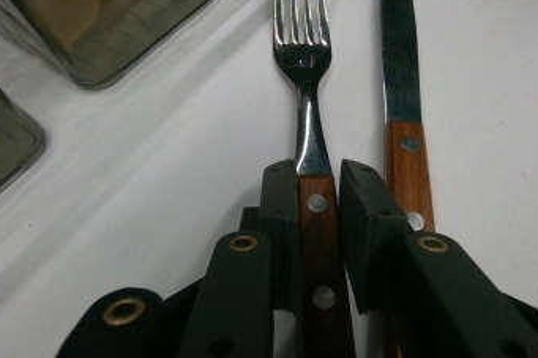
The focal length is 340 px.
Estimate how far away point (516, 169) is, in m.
0.120
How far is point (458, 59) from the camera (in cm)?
14.4
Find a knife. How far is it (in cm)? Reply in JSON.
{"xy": [406, 164], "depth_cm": 11.0}
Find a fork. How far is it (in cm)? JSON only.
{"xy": [302, 44], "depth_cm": 14.1}
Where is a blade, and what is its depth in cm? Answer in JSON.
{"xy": [401, 108], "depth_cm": 12.5}
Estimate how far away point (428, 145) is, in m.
0.124
